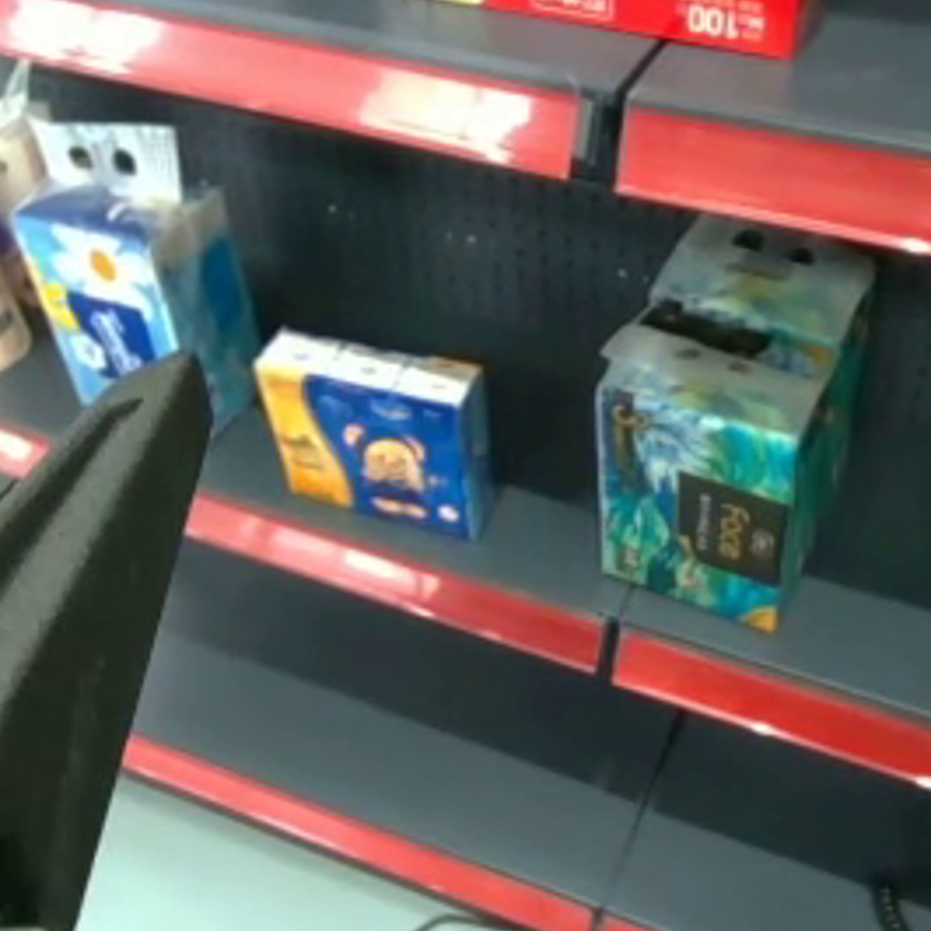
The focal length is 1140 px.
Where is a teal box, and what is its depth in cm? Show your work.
Pixel: (138, 278)
Edges: (54, 330), (243, 278)
Span in the image = √((243 - 54)² + (330 - 278)²) = 196 px
True span ≈ 15.0 cm
Distance = focal length × true span / span in the image = 1140 × 15.0 / 196 = 87.2 cm
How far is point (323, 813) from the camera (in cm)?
106.7
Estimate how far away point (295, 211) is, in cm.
103.1
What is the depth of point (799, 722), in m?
0.764
